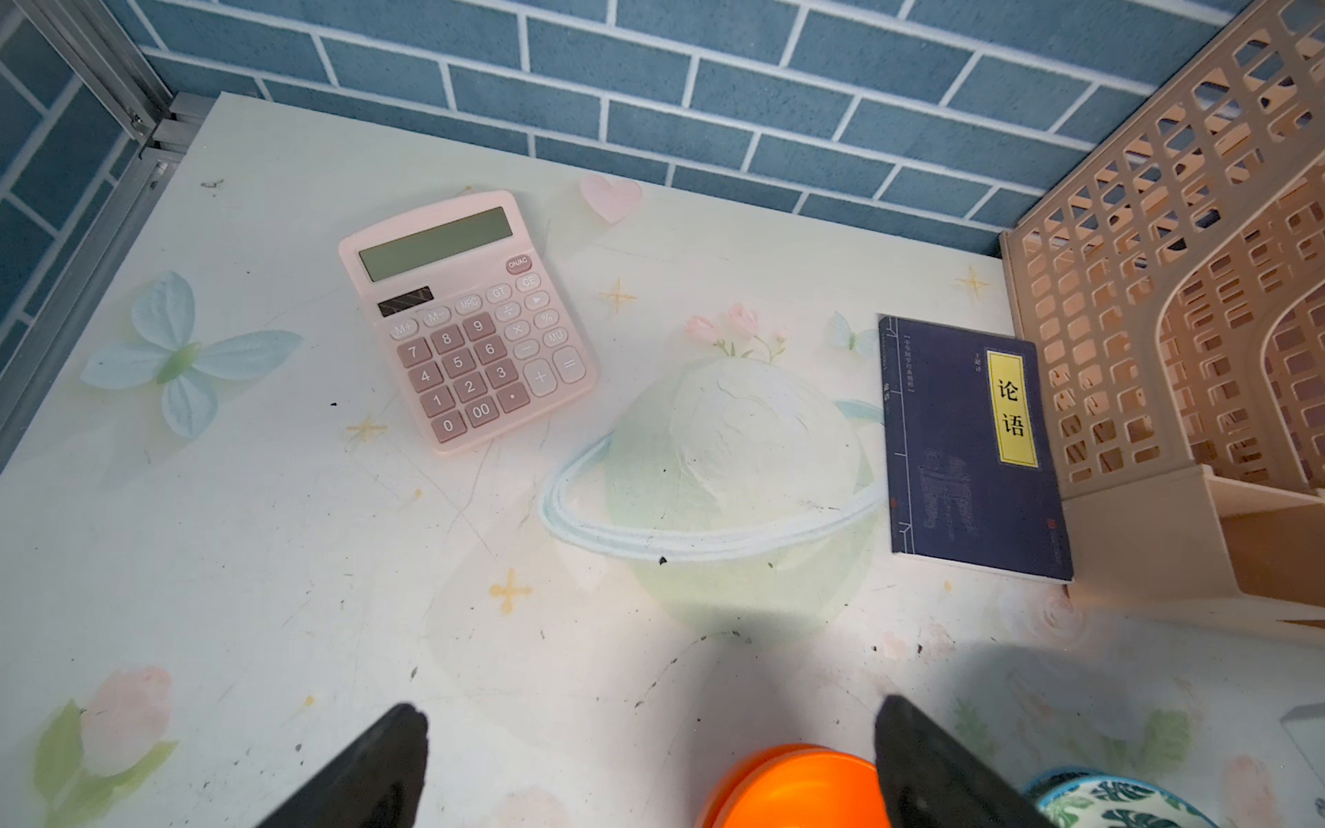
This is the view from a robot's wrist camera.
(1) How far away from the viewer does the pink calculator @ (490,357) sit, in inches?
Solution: about 11.8 in
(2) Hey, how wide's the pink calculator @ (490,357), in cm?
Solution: about 11.6 cm
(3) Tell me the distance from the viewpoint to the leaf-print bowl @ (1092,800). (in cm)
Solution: about 23.0 cm
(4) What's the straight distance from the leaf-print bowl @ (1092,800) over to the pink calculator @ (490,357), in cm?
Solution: about 39.6 cm
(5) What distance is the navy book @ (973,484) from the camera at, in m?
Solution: about 0.344 m
